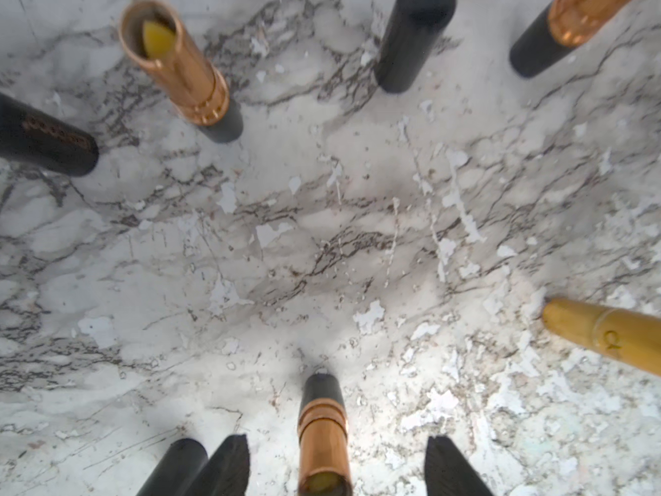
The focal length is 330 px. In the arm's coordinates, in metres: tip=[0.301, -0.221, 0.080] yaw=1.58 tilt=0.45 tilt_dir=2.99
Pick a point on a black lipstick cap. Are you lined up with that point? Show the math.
Black lipstick cap: pixel (424, 8)
Going straight down, the gripper lands at: (326, 394)
Gap right in the picture ≈ 0.031 m
Gap up in the picture ≈ 0.128 m
Picture right, in the arm's axes = (cos(yaw), sin(yaw)) = (cos(1.58), sin(1.58)) = (-0.009, 1.000)
Picture up, in the arm's axes = (-sin(yaw), cos(yaw)) = (-1.000, -0.009)
Move = gap right × picture right + gap up × picture up = 0.031 × (-0.009, 1.000) + 0.128 × (-1.000, -0.009) = (-0.128, 0.030) m
New position = tip + move = (0.301, -0.221) + (-0.128, 0.030) = (0.173, -0.191) m
Distance to move = √((-0.128)² + 0.030²) = 0.131 m
Lined up (within 0.02 m)? 0.131 ≥ 0.02, so no
